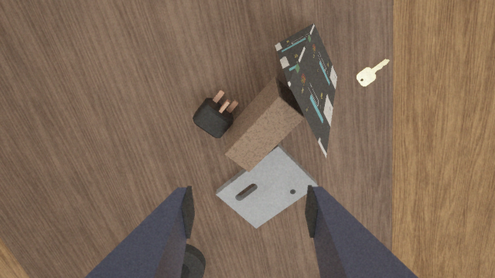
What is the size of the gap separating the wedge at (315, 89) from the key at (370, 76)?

approx. 0.9 inches

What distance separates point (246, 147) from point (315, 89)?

approx. 4.1 inches

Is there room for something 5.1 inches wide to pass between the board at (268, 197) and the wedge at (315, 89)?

no

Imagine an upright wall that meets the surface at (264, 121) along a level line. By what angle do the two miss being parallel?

approx. 90°

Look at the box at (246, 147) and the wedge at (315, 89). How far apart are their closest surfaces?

approx. 0.2 inches

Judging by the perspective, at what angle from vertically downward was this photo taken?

approx. 27°

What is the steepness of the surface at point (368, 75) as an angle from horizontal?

approx. 0°

